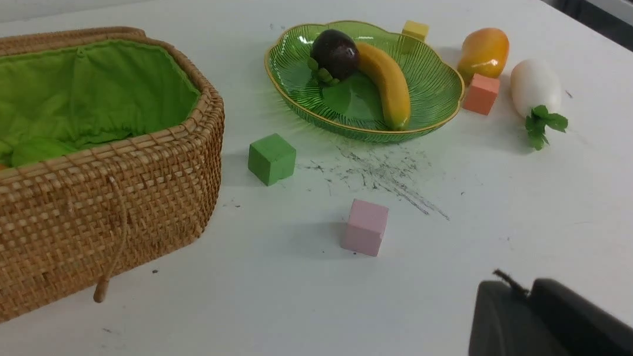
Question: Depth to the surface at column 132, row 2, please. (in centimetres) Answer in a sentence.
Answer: The camera is separated from the surface at column 132, row 2 by 80.4 cm.

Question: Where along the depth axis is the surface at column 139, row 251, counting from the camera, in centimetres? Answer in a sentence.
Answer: Along the camera's viewing axis, the surface at column 139, row 251 is 43.5 cm out.

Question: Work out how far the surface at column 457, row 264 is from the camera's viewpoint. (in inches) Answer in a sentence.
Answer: The estimated depth of the surface at column 457, row 264 from the camera is 20.5 in.

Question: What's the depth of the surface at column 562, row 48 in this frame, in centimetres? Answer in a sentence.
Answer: The depth of the surface at column 562, row 48 is 92.8 cm.

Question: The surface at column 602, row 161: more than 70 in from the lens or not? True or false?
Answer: false

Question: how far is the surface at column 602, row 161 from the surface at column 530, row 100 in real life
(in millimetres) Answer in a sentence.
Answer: As the crow flies, the surface at column 530, row 100 to the surface at column 602, row 161 is 119 mm.

